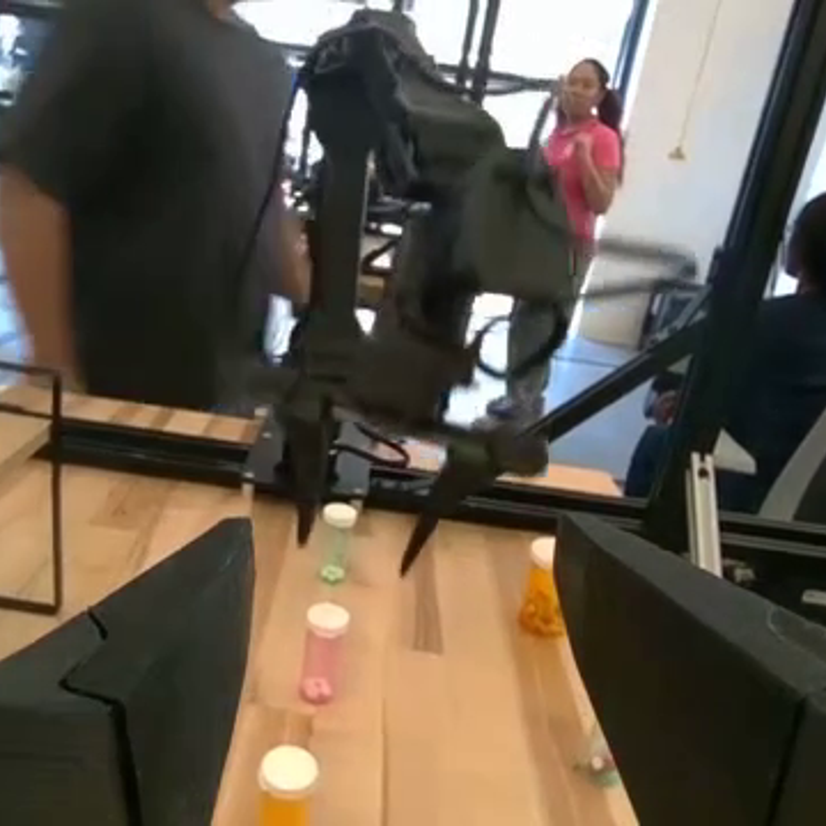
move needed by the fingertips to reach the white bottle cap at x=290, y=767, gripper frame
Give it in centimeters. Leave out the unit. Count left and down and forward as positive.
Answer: 3.2, 21.9, 17.7
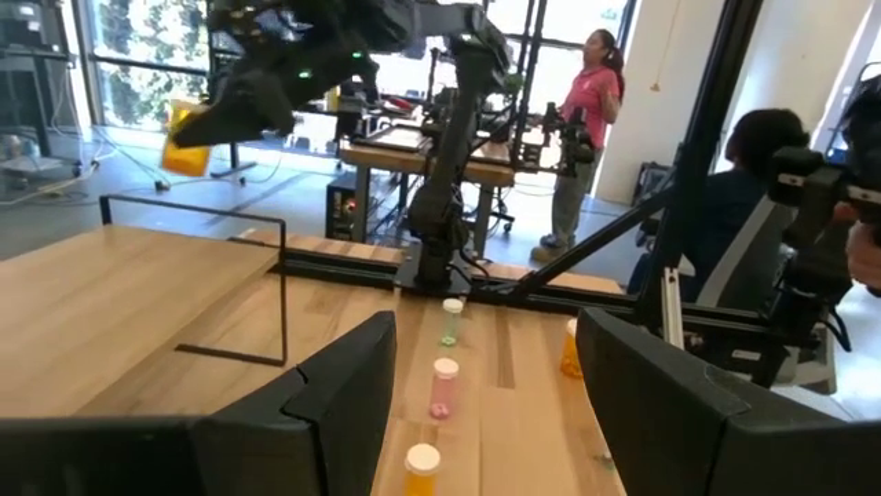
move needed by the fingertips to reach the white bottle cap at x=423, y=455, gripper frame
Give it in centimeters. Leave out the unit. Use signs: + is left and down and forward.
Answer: 2.8, 21.6, 18.0
